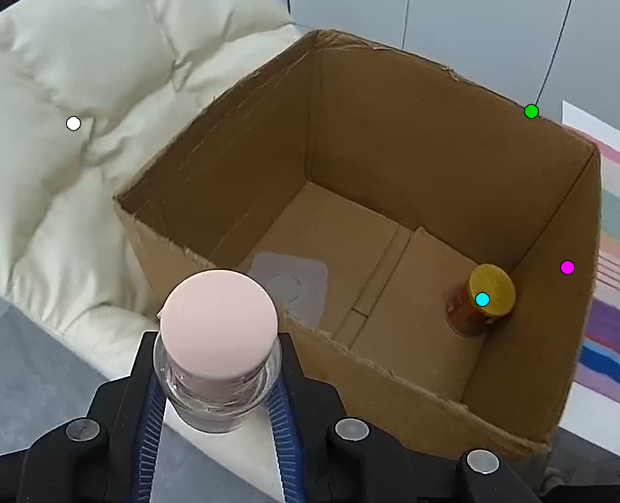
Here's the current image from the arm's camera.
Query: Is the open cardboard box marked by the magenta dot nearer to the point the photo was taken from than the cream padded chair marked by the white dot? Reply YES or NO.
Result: YES
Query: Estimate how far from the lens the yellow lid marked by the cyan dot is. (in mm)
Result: 411
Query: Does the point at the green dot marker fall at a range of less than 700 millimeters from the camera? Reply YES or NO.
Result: YES
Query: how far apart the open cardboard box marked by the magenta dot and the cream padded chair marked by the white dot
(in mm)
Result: 458
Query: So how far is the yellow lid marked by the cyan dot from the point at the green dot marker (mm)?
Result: 180
